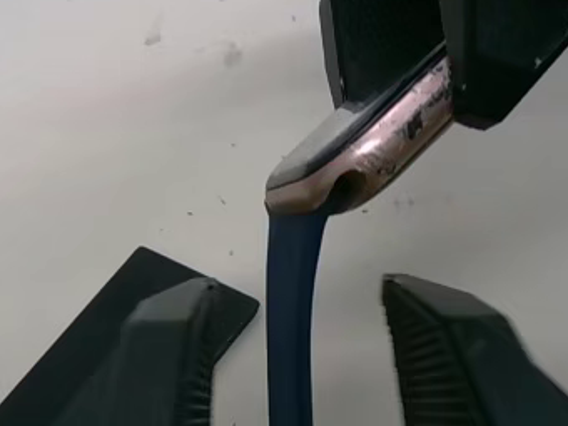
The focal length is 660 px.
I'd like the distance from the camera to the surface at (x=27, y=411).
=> 18.9 cm
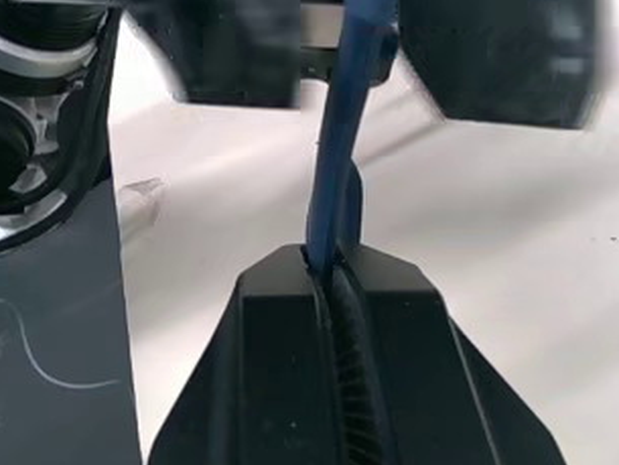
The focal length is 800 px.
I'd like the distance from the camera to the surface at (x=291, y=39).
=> 8.6 cm
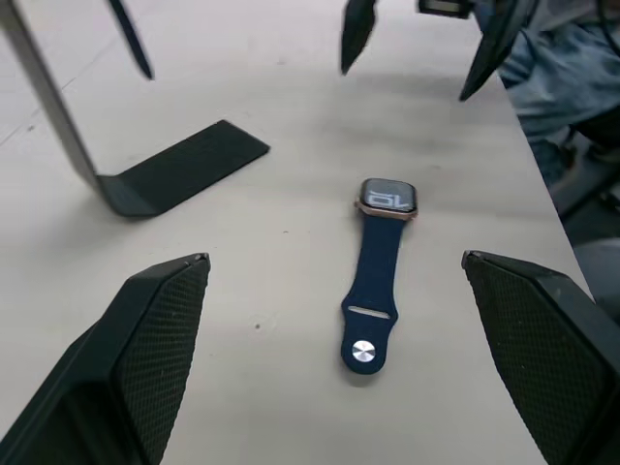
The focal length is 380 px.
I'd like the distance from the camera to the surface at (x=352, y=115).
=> 30.5 cm
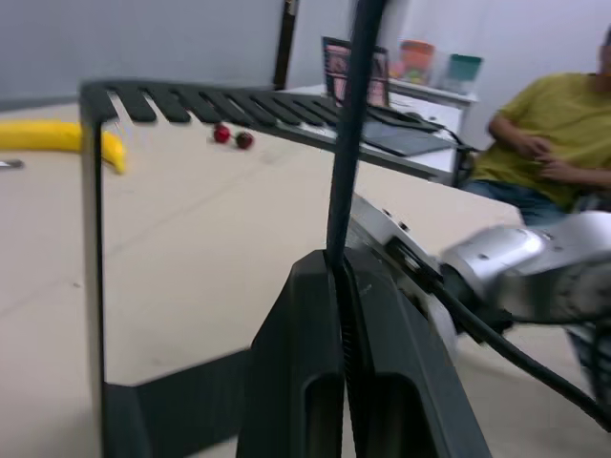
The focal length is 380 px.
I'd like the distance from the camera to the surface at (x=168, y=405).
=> 20.4 cm
